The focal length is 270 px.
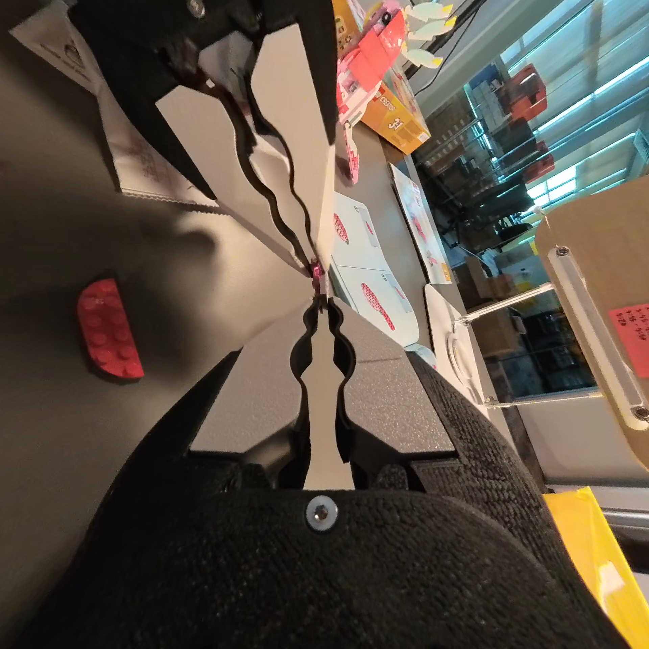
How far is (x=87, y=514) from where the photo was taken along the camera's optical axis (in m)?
0.100

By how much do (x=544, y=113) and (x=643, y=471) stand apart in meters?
4.730

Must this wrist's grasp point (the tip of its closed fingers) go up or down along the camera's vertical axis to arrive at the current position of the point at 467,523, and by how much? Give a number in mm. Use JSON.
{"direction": "down", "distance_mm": 49}

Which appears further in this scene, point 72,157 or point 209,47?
point 72,157

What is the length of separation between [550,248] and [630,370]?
0.166 m

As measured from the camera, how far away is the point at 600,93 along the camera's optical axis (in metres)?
3.896

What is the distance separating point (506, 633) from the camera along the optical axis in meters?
0.038

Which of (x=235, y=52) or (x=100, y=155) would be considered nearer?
(x=235, y=52)

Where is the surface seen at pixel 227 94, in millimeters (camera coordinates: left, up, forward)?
(43, 103, 122)

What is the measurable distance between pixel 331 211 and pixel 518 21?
401.3 centimetres

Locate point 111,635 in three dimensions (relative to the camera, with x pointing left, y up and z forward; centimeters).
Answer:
(2.9, -4.3, 3.8)

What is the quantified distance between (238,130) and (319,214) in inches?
1.95

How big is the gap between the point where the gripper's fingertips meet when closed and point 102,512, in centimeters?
12.0

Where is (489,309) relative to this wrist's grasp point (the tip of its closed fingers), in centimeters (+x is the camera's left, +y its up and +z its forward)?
(-26.5, 1.0, 28.2)

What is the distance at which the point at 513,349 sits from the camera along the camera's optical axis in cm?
249.5

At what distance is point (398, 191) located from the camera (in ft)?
1.565

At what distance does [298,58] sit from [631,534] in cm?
314.3

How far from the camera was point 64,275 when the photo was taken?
11.7 centimetres

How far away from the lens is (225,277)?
0.175m

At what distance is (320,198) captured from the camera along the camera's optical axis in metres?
0.134

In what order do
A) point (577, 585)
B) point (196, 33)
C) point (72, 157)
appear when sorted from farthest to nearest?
point (72, 157) > point (196, 33) > point (577, 585)

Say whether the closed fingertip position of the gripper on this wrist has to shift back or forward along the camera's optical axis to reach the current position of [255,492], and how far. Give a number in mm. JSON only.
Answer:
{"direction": "back", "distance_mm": 100}

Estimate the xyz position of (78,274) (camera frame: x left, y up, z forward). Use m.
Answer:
(0.110, 0.022, 0.121)

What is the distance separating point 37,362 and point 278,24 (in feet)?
0.511

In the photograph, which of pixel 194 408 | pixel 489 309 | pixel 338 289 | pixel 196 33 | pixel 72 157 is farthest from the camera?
pixel 489 309

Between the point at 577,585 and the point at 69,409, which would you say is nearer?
the point at 577,585

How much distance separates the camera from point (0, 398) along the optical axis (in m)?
0.094
